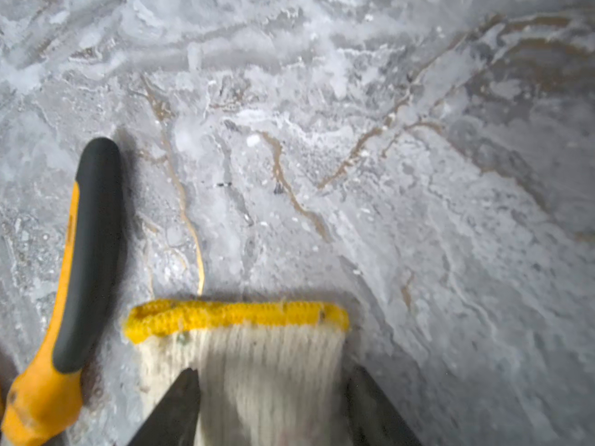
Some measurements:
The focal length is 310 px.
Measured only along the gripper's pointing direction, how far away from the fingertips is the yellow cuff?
0.011 metres
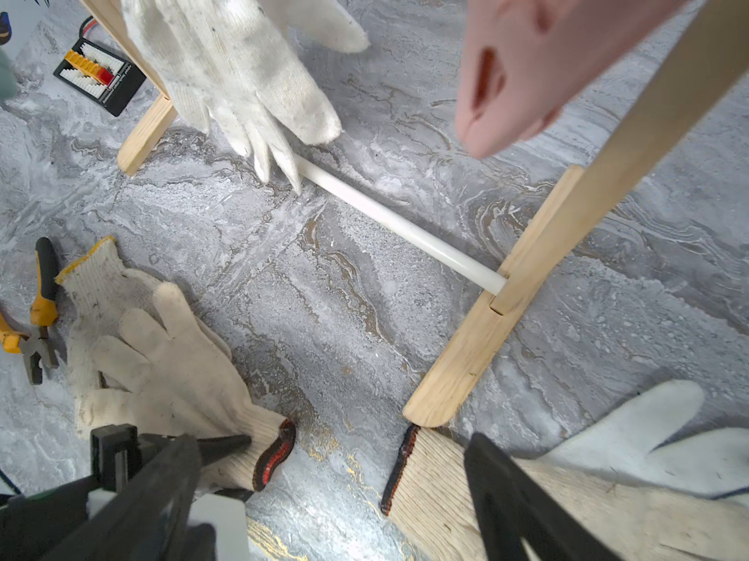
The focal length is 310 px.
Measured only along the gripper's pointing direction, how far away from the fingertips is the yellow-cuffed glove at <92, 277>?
0.245 metres
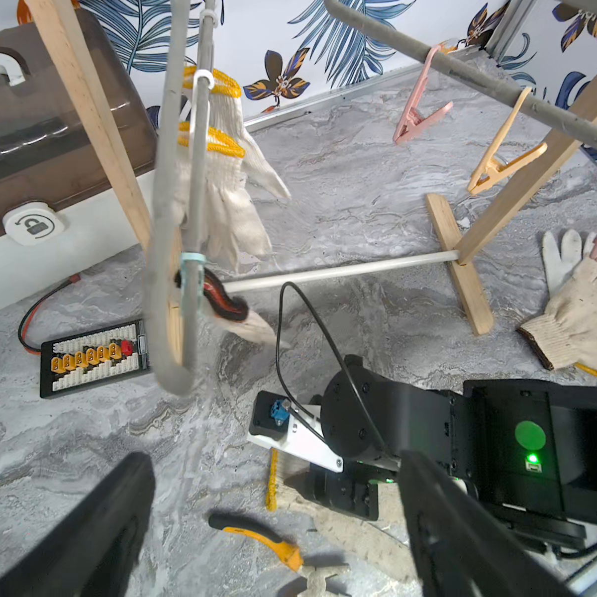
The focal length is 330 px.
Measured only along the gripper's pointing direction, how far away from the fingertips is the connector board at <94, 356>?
0.278 metres
